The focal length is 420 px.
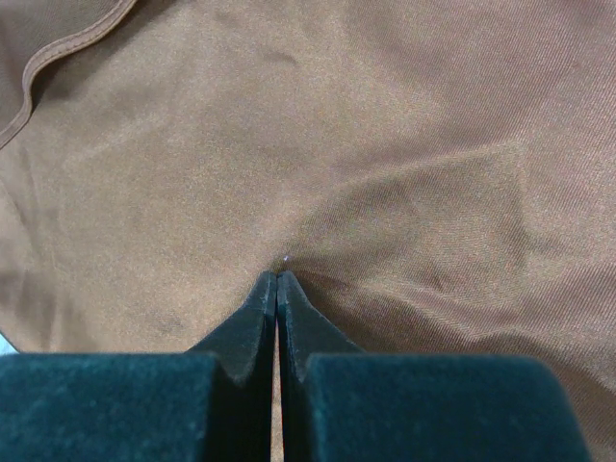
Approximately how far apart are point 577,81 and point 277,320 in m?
0.102

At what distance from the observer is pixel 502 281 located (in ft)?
0.397

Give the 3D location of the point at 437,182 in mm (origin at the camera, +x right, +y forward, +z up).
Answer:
(39, 128, 15)

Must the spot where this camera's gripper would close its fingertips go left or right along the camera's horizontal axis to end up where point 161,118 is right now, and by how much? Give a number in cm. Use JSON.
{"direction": "left", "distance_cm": 5.1}

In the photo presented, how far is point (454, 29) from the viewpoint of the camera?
128mm

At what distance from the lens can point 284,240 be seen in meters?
0.148

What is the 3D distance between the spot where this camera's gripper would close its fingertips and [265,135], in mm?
54

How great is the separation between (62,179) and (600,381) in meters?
0.228

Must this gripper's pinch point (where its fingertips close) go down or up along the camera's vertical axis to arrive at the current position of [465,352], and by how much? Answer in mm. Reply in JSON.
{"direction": "down", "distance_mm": 19}

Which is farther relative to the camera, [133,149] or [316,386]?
[133,149]

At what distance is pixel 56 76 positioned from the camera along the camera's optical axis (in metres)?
0.203

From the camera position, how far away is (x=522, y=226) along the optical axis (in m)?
0.119

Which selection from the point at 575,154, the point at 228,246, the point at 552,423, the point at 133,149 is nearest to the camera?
the point at 552,423

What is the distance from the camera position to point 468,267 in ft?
0.407

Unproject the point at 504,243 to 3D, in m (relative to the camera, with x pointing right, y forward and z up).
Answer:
(0.055, 0.121, -0.003)

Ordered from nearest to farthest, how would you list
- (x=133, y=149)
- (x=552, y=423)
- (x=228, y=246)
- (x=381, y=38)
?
(x=552, y=423), (x=381, y=38), (x=228, y=246), (x=133, y=149)

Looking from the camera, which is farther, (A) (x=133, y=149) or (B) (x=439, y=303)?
(A) (x=133, y=149)

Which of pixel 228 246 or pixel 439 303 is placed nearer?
pixel 439 303

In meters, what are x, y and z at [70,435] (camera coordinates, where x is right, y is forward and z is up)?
(-0.017, 0.029, -0.015)

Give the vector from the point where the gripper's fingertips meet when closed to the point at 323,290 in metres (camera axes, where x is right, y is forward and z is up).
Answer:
(0.017, -0.007, -0.002)

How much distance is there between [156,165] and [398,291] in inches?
4.49

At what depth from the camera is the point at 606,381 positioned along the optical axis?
0.110m

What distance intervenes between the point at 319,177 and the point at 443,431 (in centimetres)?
11.9

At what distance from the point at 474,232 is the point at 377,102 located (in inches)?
2.00

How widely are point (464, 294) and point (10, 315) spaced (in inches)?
9.11

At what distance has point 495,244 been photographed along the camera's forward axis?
0.398 ft

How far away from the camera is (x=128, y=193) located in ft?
0.602
